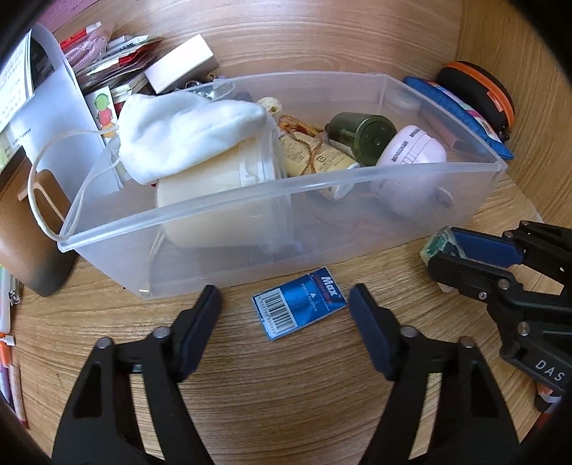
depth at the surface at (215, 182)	3.6 in
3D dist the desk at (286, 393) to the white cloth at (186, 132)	5.2 in
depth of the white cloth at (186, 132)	3.1 in
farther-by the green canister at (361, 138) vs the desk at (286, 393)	1.8 in
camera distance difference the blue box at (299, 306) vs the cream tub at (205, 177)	0.8 in
